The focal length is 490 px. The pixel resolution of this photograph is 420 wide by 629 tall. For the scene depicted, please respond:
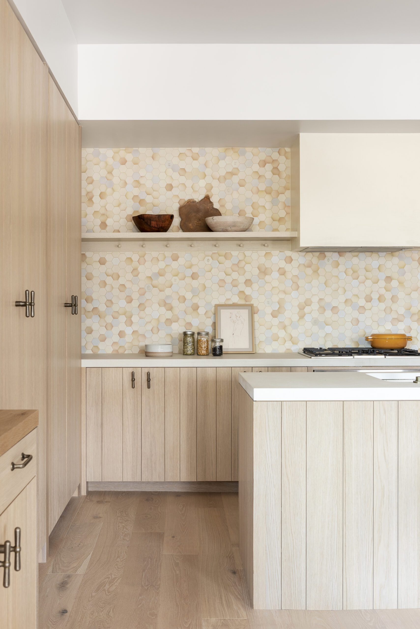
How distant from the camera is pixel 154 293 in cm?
369

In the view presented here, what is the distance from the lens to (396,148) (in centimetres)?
335

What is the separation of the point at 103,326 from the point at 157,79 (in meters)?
1.76

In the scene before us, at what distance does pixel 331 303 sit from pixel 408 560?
209cm

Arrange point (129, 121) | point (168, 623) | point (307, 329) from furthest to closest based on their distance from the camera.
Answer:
point (307, 329)
point (129, 121)
point (168, 623)

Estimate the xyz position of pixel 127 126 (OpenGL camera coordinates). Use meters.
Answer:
(-0.54, 1.25, -3.22)

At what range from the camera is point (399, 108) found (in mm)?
3139

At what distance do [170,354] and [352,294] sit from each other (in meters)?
1.48

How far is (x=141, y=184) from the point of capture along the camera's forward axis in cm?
367

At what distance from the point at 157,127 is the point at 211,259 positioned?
3.34ft

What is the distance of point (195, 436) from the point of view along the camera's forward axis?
3256 millimetres

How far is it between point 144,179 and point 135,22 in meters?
1.07

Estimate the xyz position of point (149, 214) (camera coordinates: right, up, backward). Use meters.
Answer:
(-0.44, 0.73, -3.53)

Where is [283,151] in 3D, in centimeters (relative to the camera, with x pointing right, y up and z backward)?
(56, 125, -371)

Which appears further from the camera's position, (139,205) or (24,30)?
(139,205)

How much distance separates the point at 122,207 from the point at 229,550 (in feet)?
8.06

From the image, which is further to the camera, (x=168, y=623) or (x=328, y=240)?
(x=328, y=240)

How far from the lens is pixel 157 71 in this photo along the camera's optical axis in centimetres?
312

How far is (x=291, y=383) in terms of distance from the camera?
202 cm

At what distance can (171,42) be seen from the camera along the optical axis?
3092 millimetres

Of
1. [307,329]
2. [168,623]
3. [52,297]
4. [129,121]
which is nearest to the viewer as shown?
[168,623]

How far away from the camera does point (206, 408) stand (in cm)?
325

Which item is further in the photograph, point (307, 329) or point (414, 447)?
point (307, 329)
